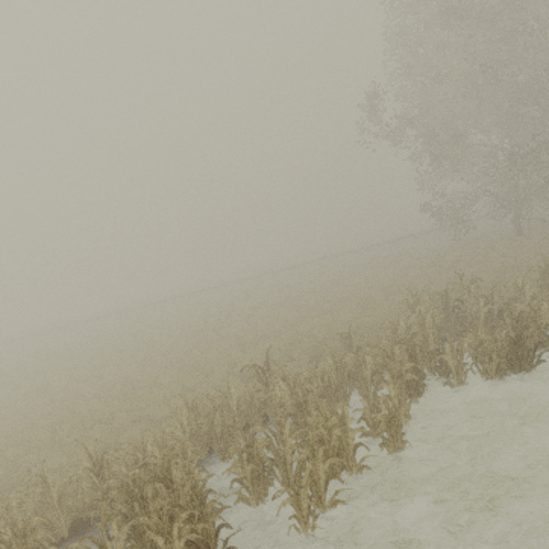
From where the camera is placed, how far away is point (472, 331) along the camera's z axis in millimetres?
12504

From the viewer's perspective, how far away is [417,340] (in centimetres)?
1226

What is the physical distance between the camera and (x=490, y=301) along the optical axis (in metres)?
13.5

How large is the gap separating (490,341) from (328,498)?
552 cm

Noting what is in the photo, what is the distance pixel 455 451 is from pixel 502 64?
21.0 meters

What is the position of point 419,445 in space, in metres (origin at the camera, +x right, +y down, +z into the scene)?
(3.13, 3.71, 9.87)

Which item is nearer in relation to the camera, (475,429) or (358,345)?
(475,429)

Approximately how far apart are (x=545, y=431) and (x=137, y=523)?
7.96m

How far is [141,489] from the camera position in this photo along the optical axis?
757 centimetres

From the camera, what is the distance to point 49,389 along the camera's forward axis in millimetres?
21582

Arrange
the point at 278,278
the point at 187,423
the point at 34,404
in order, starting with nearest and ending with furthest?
the point at 187,423
the point at 34,404
the point at 278,278

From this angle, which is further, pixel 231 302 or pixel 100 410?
pixel 231 302

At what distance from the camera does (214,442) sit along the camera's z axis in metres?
10.7

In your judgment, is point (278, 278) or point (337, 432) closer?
point (337, 432)

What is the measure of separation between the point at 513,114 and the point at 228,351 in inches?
828

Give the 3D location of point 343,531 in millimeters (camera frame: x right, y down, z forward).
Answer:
(1192, 4447, 7797)

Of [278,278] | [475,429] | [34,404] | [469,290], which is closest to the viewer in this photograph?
[475,429]

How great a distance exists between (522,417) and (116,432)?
425 inches

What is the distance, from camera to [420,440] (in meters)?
10.0

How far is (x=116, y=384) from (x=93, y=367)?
14.5ft

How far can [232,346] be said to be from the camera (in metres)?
20.3

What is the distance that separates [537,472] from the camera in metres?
8.03

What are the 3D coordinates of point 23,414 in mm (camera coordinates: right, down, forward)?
(-10089, 5822, 19914)
